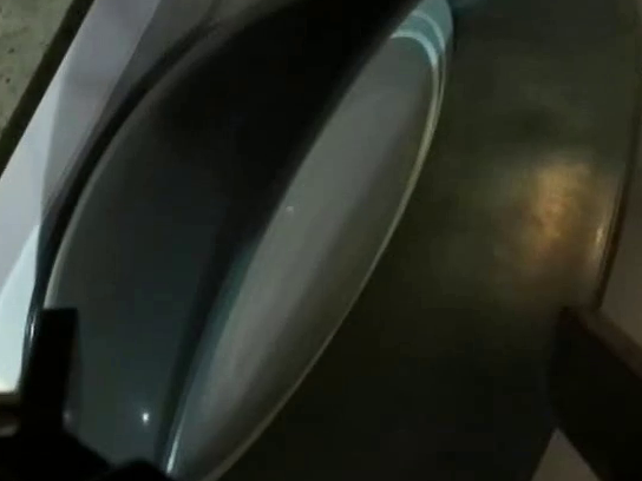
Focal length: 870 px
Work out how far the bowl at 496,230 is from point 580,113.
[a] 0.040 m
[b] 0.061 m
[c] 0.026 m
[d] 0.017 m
b
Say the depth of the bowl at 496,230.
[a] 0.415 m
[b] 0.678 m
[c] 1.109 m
a
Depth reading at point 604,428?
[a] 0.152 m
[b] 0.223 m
a
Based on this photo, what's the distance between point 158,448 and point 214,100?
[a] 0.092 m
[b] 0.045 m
a
